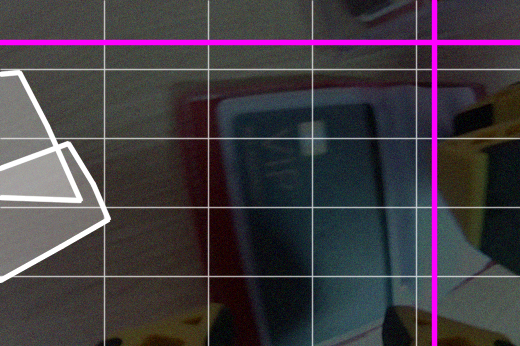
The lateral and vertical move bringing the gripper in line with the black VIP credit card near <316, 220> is 0.2 cm right and 1.4 cm up.
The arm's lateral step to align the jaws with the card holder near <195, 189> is 3.8 cm left.
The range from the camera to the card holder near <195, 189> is 10.2 cm.
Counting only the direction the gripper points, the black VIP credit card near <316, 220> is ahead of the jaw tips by 3.2 cm.
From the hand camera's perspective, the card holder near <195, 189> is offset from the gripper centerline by 2.9 cm up.
